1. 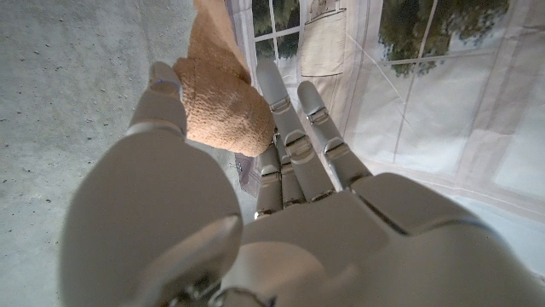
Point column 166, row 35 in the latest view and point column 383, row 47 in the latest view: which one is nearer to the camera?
Point column 383, row 47 in the latest view, it seems.
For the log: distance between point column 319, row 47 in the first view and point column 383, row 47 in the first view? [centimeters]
13.8 centimetres
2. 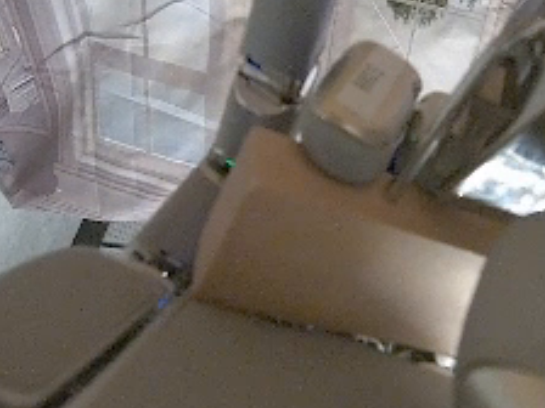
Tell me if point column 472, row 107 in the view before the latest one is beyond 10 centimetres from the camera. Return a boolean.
True
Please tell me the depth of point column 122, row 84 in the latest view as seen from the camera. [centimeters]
Roughly 83.3 centimetres.
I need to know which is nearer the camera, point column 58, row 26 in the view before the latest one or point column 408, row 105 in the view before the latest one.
Point column 408, row 105 in the view before the latest one is closest.
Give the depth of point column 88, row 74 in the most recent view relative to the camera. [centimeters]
Approximately 85.2 centimetres.
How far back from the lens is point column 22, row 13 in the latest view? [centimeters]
Looks like 80.6 centimetres.
